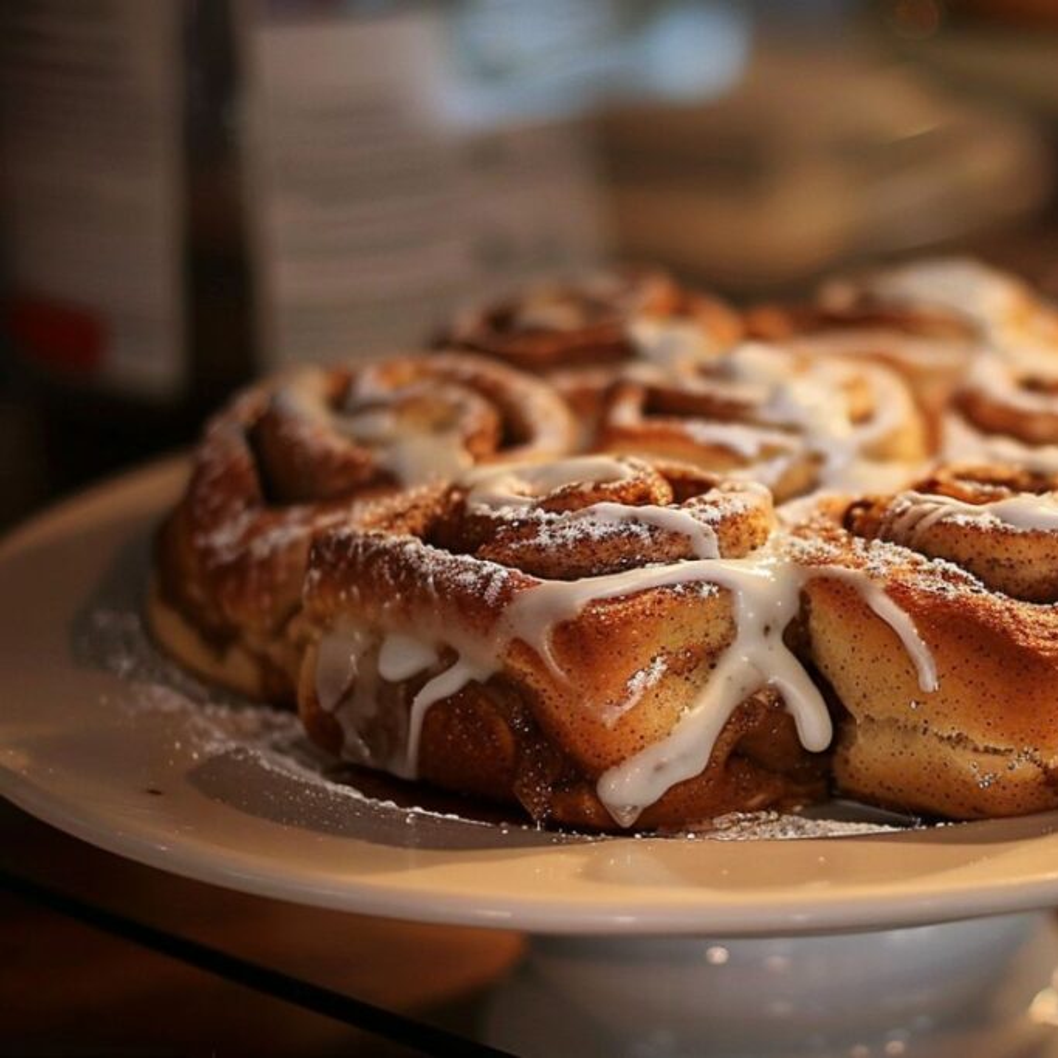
Input: Report the depth value at the cinnamon roll at (572, 646).
Output: about 543 mm
Input: Does the point at (646, 652) lie farther from the camera than the point at (522, 425)? (yes/no)
Output: no
Input: Tell me the distance from the viewpoint to the pull-apart cinnamon roll cluster.
Output: about 569 mm
Input: What's the range from the camera to the point at (981, 336)?
Output: about 732 mm
Input: How far does the point at (807, 651) lie from the point of view of this shot?
Output: about 567 mm
Input: How far is it from the point at (646, 652) over to the cinnamon roll at (572, 646)?
Output: about 14 mm
